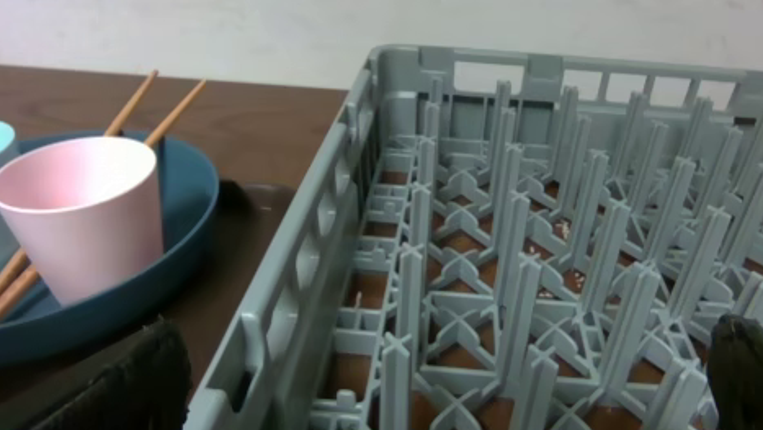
Q: As the wrist camera sees it, which direction, right or left, brings the gripper toward contact with the pale pink cup?
A: left
Q: When listing objects in order starting from the image's left edge, does the pale pink cup come after or before the gripper?
A: before
